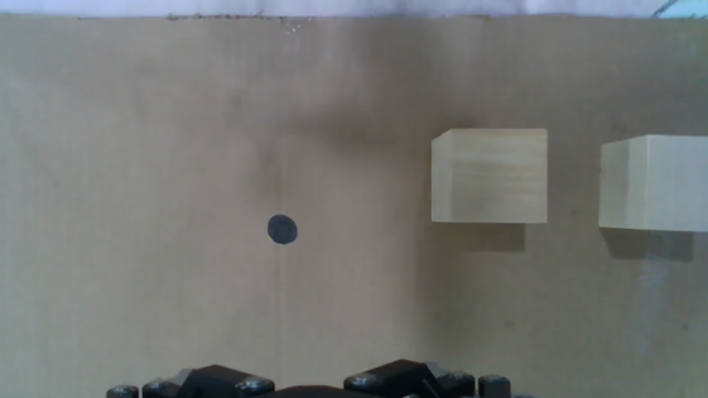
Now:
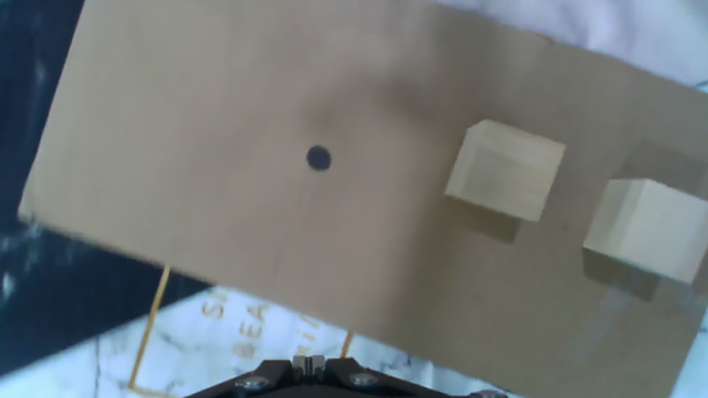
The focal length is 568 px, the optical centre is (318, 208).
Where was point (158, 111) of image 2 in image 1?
[86, 237]
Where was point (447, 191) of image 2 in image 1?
[434, 218]
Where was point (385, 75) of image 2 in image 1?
[322, 113]
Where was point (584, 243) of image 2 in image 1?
[600, 222]
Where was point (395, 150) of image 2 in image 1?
[362, 191]
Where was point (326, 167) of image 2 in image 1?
[293, 237]
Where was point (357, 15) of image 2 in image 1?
[271, 60]
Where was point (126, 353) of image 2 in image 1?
out of view
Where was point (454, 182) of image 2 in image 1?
[439, 207]
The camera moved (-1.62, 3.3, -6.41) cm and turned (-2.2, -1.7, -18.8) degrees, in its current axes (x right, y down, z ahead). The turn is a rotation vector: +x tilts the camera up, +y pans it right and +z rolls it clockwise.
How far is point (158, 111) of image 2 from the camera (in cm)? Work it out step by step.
Match in image 1: (86, 237)
Lens distortion: small
With the camera's turn undone = (86, 237) rotated by (2.2, 1.7, 18.8) degrees = (111, 143)
Disparity in x = 111 - 158 = -47 px
Pixels from centre = 111 - 318 = -207 px
Depth = (focal length * move right - pixels from centre * move ahead) / disparity = (568 * (-1.62) - (-207) * (-6.41)) / (-47) = (-920.16 - 1326.87) / (-47) = -2247.03 / (-47) = 47.8 cm
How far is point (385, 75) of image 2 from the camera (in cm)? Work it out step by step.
Match in image 1: (322, 113)
Lens distortion: small
With the camera's turn undone = (322, 113) rotated by (2.2, 1.7, 18.8) degrees = (373, 100)
Disparity in y = 100 - 75 = 25 px
Pixels from centre = 100 - 208 = -108 px
Depth = (focal length * move down - pixels from centre * move ahead) / disparity = (568 * 3.3 - (-108) * (-6.41)) / 25 = (1874.4 - 692.28) / 25 = 1182.12 / 25 = 47.3 cm
